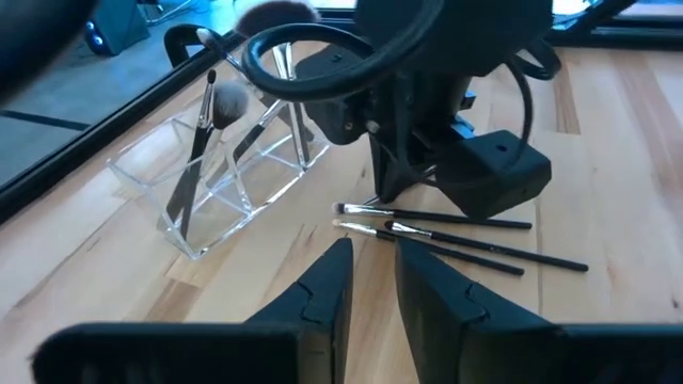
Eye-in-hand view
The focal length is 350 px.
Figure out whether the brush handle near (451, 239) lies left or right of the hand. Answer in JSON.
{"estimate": "right"}

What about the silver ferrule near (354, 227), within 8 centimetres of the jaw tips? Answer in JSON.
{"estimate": false}

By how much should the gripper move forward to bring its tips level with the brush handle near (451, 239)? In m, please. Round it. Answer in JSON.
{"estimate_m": 0.13}

